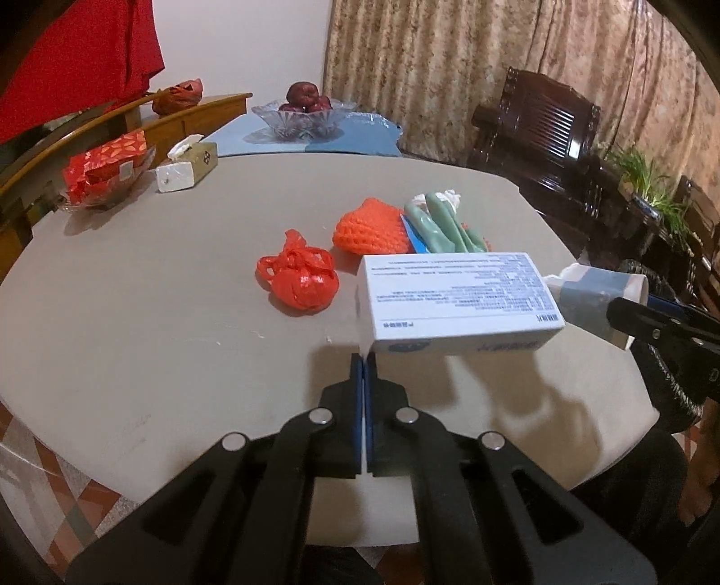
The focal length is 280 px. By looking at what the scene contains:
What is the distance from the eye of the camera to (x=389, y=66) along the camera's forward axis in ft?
5.502

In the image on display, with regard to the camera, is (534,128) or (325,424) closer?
(325,424)

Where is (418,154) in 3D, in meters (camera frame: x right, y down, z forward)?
(0.472, -1.200, 2.114)

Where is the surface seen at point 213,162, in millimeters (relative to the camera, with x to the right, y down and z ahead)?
(-302, -269, 456)

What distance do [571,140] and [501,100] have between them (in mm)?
542

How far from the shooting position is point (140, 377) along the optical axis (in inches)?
6.84

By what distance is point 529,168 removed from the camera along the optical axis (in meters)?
1.272

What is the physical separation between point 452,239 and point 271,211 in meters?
0.238

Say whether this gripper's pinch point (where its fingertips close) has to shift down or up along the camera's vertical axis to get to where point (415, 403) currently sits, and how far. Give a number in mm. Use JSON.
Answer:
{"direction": "down", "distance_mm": 46}

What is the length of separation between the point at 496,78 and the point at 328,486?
2.295 meters

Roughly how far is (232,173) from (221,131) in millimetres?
437

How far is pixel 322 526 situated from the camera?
0.413 feet

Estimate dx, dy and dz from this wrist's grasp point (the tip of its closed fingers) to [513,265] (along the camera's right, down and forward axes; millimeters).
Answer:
(84, -51, 6)

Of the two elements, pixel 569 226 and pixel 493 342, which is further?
pixel 569 226

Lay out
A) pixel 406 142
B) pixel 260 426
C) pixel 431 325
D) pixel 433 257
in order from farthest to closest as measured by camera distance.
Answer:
pixel 406 142 > pixel 260 426 > pixel 433 257 > pixel 431 325

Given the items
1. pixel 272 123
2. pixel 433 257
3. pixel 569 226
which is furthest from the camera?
pixel 569 226

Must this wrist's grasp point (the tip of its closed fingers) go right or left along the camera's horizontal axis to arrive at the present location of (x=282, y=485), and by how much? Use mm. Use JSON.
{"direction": "left", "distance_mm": 19}

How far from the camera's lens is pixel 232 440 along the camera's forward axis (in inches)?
2.56

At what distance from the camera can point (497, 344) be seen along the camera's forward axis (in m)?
0.117

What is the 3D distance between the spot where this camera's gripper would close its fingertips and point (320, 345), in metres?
0.096

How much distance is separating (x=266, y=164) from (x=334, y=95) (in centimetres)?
220.8

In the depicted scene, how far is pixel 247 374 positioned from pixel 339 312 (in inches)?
3.79

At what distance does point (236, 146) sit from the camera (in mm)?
568

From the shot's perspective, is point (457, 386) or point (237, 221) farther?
point (237, 221)

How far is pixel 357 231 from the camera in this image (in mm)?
256

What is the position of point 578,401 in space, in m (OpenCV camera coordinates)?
(0.208, 0.102, 0.191)

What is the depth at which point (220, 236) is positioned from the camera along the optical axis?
0.310 metres
